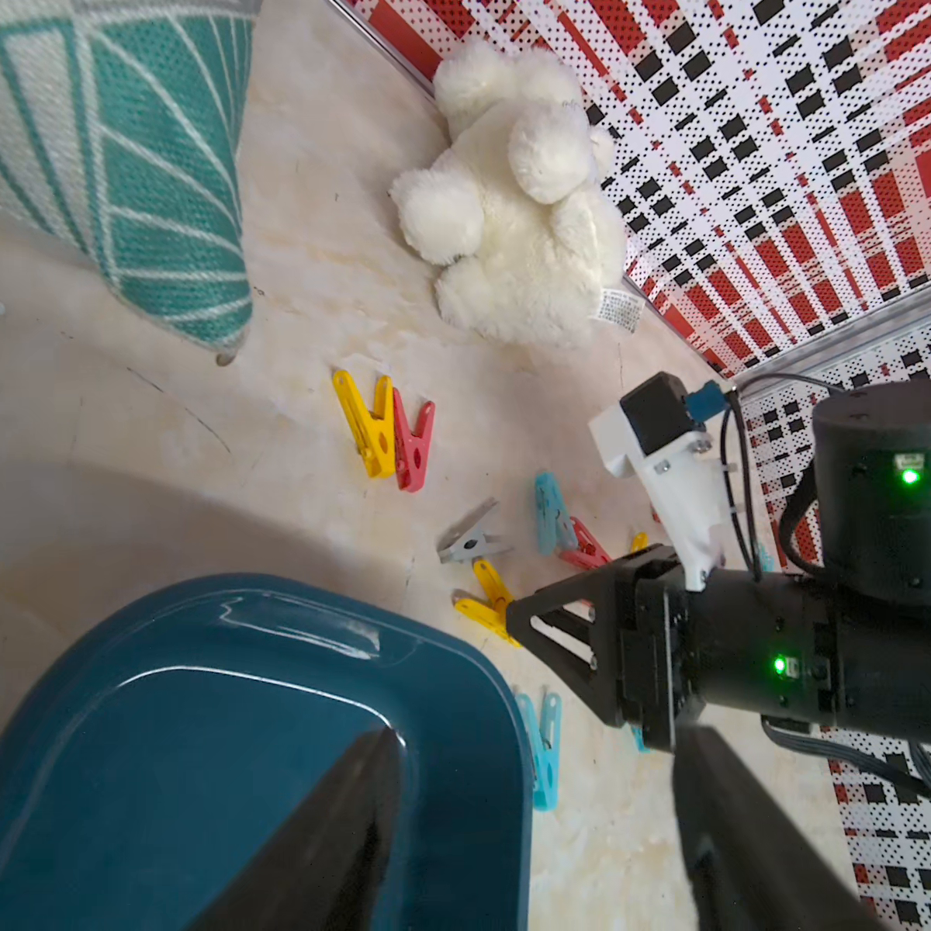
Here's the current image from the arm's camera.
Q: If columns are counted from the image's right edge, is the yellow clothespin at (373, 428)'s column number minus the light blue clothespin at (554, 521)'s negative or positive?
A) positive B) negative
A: A
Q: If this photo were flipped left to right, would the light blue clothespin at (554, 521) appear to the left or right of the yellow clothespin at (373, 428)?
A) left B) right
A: A
